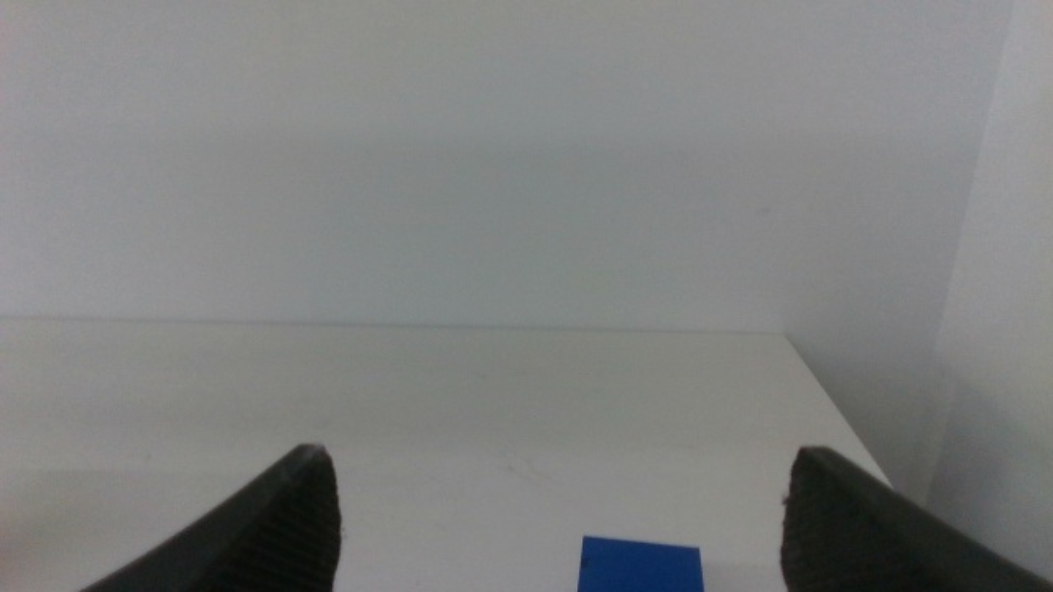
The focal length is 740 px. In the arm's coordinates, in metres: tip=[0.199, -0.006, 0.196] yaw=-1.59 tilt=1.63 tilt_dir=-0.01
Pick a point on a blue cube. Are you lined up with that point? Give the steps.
Blue cube: pixel (642, 564)
Where the gripper would land if lowered vertically: below the picture
Error right in the picture ~ 0.045 m
Error up in the picture ~ 0.178 m
Picture right, in the arm's axes = (cos(yaw), sin(yaw)) = (cos(-1.59), sin(-1.59)) = (-0.019, -1.000)
Picture up, in the arm's axes = (-sin(yaw), cos(yaw)) = (1.000, -0.019)
Move = error right * picture right + error up * picture up = 0.045 * (-0.019, -1.000) + 0.178 * (1.000, -0.019) = (0.177, -0.048) m
Goal = tip + move = (0.199, -0.006) + (0.177, -0.048) = (0.376, -0.054) m
Length of the move = sqrt(0.177**2 + (-0.048)**2) = 0.183 m
Lined up (within 0.02 m)? 0.183 >= 0.02, so no
